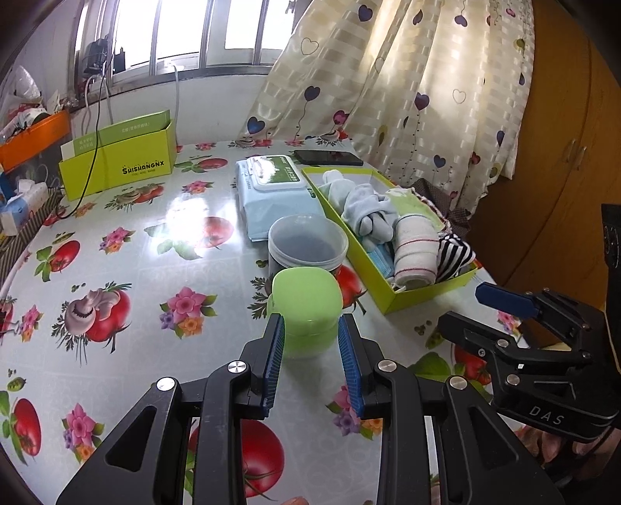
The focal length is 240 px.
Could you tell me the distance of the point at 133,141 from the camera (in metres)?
0.321

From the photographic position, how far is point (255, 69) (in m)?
0.455

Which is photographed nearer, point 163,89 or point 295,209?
point 295,209

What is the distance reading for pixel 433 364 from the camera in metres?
0.189

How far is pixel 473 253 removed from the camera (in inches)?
8.67

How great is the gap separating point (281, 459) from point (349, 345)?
112 millimetres

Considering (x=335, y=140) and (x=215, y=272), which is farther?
(x=335, y=140)

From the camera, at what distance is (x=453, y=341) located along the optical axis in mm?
124

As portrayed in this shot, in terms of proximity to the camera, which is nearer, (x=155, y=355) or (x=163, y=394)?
(x=163, y=394)

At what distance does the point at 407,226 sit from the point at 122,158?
50.5 centimetres

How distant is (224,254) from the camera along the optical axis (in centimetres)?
26.0

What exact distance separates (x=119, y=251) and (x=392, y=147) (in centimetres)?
70.6

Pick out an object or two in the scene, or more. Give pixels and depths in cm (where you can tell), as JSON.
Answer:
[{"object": "clear lidded jar", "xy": [309, 241]}, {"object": "yellow-green carton", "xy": [117, 167], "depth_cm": 33.4}, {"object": "green jar", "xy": [307, 299], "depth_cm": 15.5}, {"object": "black-and-white striped cloth", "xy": [454, 255], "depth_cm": 22.4}, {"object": "black phone", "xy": [328, 157], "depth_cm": 53.0}, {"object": "wipes pack", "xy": [272, 187], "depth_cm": 26.1}]

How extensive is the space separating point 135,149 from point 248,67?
13.84 inches

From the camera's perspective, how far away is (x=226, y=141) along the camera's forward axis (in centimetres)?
56.3

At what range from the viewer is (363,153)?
0.699 meters

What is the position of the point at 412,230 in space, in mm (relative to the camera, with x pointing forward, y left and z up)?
(222, -104, 30)

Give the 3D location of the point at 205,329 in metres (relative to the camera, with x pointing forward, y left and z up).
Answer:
(0.189, 0.090, -0.060)
